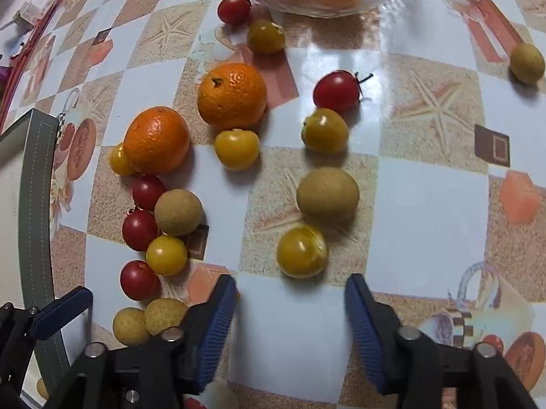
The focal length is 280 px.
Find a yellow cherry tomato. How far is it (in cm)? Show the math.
Position in the image: (302, 250)
Opposite edges: (302, 224), (302, 279)
Size in pixels = 279 - 224 = 55 px
Physical size: about 2.4 cm
Distance = focal length * physical size / size in pixels = 280 * 2.4 / 55 = 12.2 cm
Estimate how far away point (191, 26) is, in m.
0.163
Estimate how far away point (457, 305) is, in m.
0.113
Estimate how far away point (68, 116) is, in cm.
18.4
